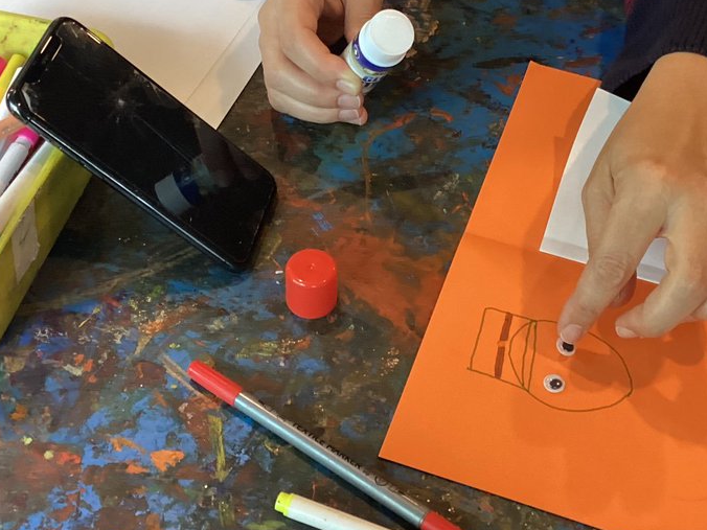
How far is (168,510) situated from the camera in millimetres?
493

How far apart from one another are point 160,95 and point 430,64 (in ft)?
0.76

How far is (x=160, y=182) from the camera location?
0.55 metres

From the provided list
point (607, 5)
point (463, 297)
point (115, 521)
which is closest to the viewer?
point (115, 521)

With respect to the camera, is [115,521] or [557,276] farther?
[557,276]

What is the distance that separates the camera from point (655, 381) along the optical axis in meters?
0.55

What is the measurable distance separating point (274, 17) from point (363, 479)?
351 mm

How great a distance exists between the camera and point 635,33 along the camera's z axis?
0.68 m

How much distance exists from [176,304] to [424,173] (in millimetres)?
209

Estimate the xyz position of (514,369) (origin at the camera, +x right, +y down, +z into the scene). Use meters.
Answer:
(0.10, 0.07, 0.55)

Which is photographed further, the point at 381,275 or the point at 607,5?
the point at 607,5

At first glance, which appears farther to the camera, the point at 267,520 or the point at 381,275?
the point at 381,275

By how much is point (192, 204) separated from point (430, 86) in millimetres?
234

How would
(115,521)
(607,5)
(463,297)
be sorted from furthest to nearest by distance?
(607,5), (463,297), (115,521)

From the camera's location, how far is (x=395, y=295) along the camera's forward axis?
581 millimetres

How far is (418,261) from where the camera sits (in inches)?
23.5

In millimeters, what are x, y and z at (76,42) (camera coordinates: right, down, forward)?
(-179, -144, 559)

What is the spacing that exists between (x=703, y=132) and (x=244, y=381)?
351 millimetres

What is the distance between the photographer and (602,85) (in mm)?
680

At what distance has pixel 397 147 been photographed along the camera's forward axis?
25.8 inches

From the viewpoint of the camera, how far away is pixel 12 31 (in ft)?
2.05

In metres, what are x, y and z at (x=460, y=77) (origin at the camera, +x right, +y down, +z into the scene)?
(0.09, -0.15, 0.70)

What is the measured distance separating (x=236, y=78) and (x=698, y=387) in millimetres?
411
